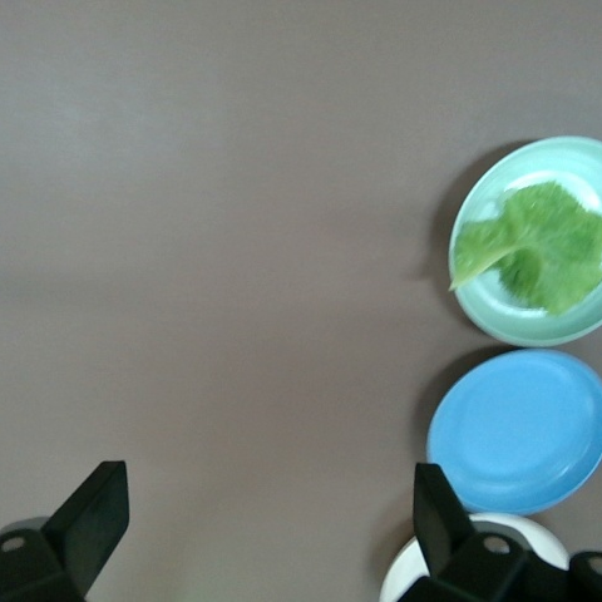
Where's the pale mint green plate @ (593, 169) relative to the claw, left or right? right
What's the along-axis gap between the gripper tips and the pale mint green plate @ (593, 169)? 0.306 meters
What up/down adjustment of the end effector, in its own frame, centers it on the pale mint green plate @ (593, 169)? up 0.165 meters
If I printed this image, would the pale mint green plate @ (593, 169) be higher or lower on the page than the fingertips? higher
